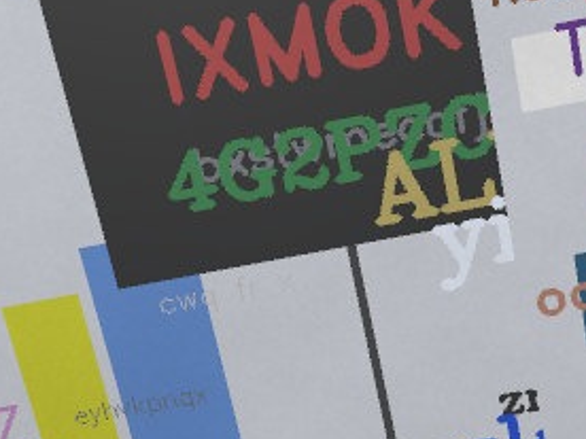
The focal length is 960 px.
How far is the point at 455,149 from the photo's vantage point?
132 millimetres

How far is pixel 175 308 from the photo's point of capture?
0.142 m

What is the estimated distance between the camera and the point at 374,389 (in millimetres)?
145

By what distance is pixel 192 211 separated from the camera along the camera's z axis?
136mm

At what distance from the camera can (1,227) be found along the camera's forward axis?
0.453 ft
